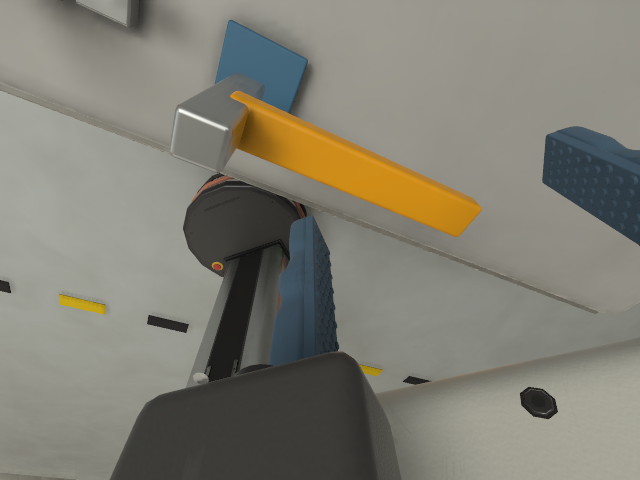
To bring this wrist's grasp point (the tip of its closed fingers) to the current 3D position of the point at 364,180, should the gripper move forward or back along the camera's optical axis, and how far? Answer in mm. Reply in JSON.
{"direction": "forward", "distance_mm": 92}

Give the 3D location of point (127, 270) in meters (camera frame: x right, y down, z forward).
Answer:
(-1.046, 0.166, 1.582)

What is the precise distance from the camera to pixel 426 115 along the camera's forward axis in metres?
0.38

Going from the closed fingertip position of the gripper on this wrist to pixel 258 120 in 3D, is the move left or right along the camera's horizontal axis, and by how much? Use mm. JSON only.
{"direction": "left", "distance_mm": 44}

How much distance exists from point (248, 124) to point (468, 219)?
0.644 ft

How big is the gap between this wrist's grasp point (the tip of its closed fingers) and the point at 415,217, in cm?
14.0

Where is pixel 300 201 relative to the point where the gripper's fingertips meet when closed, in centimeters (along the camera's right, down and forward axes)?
(-3.5, -6.2, 36.0)

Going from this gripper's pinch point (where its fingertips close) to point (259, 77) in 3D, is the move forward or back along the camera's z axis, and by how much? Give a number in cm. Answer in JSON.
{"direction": "forward", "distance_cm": 19.4}

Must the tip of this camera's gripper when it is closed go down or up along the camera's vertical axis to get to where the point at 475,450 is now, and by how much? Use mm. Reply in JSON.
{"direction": "down", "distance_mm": 32}

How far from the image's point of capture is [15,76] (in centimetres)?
34.1

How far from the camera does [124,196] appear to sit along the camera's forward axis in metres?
1.33

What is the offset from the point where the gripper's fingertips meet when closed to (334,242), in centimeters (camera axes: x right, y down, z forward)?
(7.4, 1.7, 137.8)

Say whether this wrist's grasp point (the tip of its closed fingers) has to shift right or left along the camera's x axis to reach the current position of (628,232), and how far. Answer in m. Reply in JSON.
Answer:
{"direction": "right", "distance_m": 0.094}

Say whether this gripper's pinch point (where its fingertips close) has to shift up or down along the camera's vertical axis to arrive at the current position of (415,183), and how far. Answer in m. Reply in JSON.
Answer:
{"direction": "up", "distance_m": 0.041}

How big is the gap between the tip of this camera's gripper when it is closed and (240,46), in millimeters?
284

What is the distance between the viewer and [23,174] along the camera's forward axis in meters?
1.25

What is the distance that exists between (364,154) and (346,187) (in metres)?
0.03

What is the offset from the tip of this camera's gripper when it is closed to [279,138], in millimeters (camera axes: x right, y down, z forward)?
(-30, -69, 71)

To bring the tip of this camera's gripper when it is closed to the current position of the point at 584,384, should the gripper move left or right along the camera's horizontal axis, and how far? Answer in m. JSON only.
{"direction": "right", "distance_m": 0.036}
